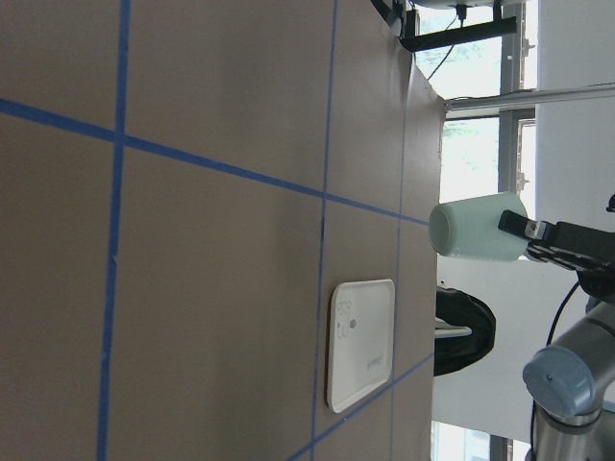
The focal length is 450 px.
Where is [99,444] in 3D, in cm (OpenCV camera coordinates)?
(-18.2, 18.5, 38.9)

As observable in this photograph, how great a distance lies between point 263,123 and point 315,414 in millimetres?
477

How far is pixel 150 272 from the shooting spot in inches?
16.92

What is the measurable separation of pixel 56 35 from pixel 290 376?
1.701 ft

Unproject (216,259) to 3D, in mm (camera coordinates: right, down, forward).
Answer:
(-104, 31, 511)

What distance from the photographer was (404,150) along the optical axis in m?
1.08

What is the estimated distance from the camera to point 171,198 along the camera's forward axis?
1.471 ft

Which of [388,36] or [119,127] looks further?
[388,36]

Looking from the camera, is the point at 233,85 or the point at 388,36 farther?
the point at 388,36

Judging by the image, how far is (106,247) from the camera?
1.268ft

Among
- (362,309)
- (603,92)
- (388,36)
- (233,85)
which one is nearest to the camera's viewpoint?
(233,85)

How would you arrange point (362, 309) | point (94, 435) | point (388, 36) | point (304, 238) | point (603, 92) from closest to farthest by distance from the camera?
point (94, 435), point (304, 238), point (362, 309), point (388, 36), point (603, 92)

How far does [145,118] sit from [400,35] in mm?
948

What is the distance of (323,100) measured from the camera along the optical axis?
717mm

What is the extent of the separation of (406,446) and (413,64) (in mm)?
997

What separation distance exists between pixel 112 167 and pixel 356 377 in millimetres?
647

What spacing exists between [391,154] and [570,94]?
2.140 feet

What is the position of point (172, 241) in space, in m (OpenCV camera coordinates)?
(-0.137, 0.009, 0.452)

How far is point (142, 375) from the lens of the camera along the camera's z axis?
0.43m

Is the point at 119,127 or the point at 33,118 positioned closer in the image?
the point at 33,118

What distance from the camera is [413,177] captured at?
1158 mm

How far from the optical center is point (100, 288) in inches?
15.08

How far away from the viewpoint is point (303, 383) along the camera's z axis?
701 millimetres
